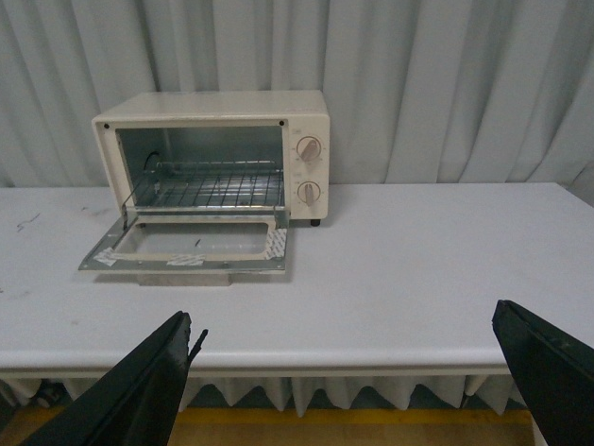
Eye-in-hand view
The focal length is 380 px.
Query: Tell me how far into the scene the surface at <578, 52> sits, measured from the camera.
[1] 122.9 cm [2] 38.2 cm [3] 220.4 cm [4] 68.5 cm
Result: 4
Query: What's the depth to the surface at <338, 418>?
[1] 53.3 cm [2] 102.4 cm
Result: 2
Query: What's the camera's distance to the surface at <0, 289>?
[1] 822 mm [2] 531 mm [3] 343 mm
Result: 2
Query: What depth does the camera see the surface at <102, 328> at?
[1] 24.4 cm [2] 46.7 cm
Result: 2
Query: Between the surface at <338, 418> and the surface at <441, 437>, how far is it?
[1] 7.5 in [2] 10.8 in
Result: 2
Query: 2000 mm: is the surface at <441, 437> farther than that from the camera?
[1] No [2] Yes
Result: 1
